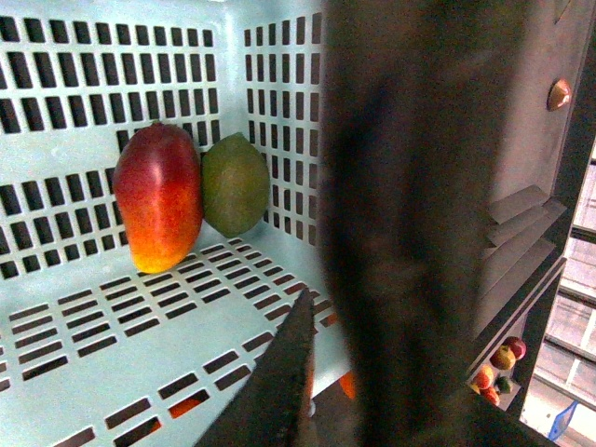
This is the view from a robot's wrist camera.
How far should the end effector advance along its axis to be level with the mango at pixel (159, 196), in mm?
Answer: 165 mm
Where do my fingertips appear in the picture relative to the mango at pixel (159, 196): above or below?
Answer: below
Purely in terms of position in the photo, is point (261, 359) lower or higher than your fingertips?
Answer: lower
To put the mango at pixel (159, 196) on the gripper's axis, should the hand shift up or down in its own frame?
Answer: down
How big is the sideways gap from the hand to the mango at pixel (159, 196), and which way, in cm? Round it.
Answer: left 11 cm
